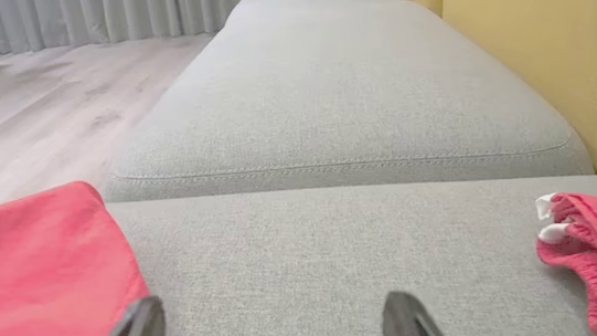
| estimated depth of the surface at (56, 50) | 3724 millimeters. |
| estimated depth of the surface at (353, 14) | 1266 millimeters. |
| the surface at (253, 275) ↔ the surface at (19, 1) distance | 4048 millimeters. |
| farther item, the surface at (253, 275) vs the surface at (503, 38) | The surface at (503, 38). |
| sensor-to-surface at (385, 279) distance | 289 millimeters. |
